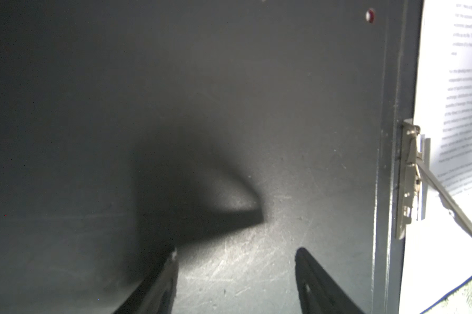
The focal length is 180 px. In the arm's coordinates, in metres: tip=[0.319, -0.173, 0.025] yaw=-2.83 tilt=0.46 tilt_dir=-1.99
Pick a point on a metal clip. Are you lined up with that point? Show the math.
Metal clip: at (410, 177)
Where the gripper would land: (228, 247)
Offset right in the image ≈ 0.163 m
Offset up in the image ≈ 0.026 m
Image right, in the arm's axes = (cos(yaw), sin(yaw)) = (cos(-2.83), sin(-2.83)) = (-0.952, -0.307)
Image up, in the arm's axes = (-sin(yaw), cos(yaw)) = (0.307, -0.952)
Move = offset right * image right + offset up * image up = 0.163 * (-0.952, -0.307) + 0.026 * (0.307, -0.952) = (-0.147, -0.075) m
Target = tip + move = (0.319, -0.173) + (-0.147, -0.075) = (0.172, -0.248) m
Distance to move = sqrt((-0.147)^2 + (-0.075)^2) = 0.165 m
Lined up (within 0.02 m)? 0.165 >= 0.02, so no
